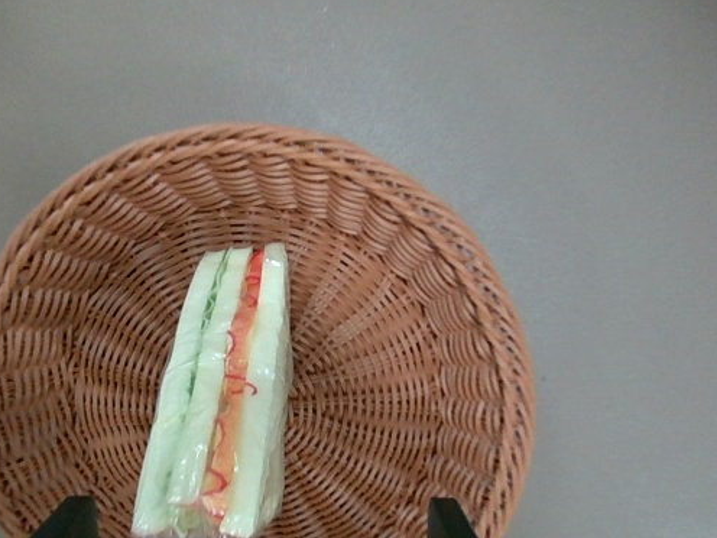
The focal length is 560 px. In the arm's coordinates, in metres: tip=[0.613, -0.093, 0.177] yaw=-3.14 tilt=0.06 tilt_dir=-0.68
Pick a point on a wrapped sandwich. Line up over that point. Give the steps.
Wrapped sandwich: at (216, 405)
Spot straight below the gripper: (293, 406)
Offset right in the image ~ -0.030 m
Offset up in the image ~ 0.010 m
Image right, in the arm's axes = (cos(yaw), sin(yaw)) = (cos(-3.14), sin(-3.14)) = (-1.000, -0.002)
Image up, in the arm's axes = (-sin(yaw), cos(yaw)) = (0.002, -1.000)
Move = offset right * image right + offset up * image up = -0.030 * (-1.000, -0.002) + 0.010 * (0.002, -1.000) = (0.030, -0.010) m
Target = tip + move = (0.613, -0.093) + (0.030, -0.010) = (0.643, -0.103) m
Length of the move = sqrt(0.030**2 + (-0.010)**2) = 0.032 m
Already lined up (within 0.02 m)? 0.032 >= 0.02, so no
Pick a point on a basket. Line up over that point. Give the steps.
Basket: at (421, 347)
Spot straight below the gripper: (293, 406)
Offset right in the image ~ 0.069 m
Offset up in the image ~ 0.019 m
Image right, in the arm's axes = (cos(yaw), sin(yaw)) = (cos(-3.14), sin(-3.14)) = (-1.000, -0.002)
Image up, in the arm's axes = (-sin(yaw), cos(yaw)) = (0.002, -1.000)
Move = offset right * image right + offset up * image up = 0.069 * (-1.000, -0.002) + 0.019 * (0.002, -1.000) = (-0.069, -0.019) m
Target = tip + move = (0.613, -0.093) + (-0.069, -0.019) = (0.544, -0.112) m
Length of the move = sqrt((-0.069)**2 + (-0.019)**2) = 0.072 m
Already lined up (within 0.02 m)? 0.072 >= 0.02, so no
